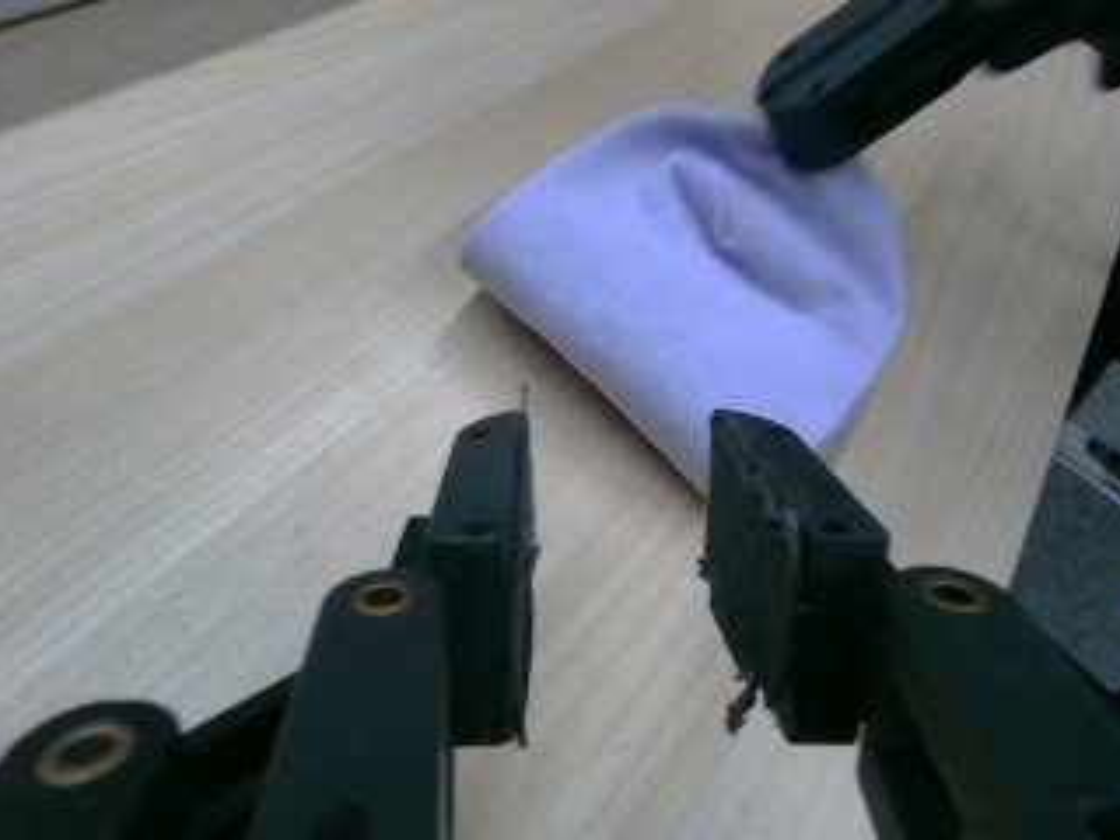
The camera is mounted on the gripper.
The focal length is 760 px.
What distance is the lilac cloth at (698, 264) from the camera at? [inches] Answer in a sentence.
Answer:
From the lens, the lilac cloth at (698, 264) is about 6.7 in away.
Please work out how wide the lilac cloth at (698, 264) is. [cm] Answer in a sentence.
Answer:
Edge to edge, the lilac cloth at (698, 264) spans 8.4 cm.
